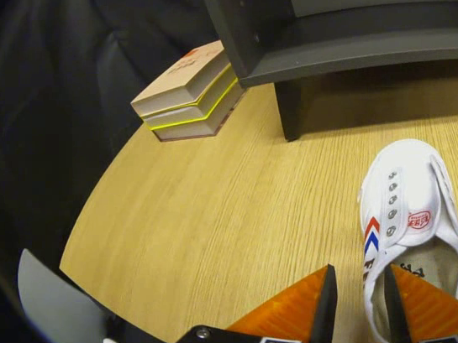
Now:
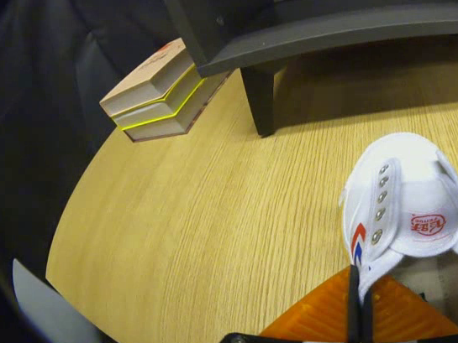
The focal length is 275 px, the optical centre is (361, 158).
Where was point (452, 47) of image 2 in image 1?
[456, 64]
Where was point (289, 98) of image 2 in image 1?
[312, 107]
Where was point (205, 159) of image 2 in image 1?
[235, 159]
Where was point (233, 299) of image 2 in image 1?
[263, 278]
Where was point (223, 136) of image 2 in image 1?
[252, 139]
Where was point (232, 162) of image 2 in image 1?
[261, 162]
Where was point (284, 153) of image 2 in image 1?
[309, 155]
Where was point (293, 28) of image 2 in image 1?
[321, 49]
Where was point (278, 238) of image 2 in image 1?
[305, 225]
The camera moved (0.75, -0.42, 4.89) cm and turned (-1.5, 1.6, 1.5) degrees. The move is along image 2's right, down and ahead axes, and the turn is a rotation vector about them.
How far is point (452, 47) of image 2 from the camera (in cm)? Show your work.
Same point in image 1: (456, 64)
Lens distortion: too large to triangulate
Depth ≈ 38.4 cm
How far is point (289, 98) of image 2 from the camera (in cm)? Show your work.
Same point in image 1: (312, 107)
Lens distortion: too large to triangulate
Depth ≈ 35.5 cm
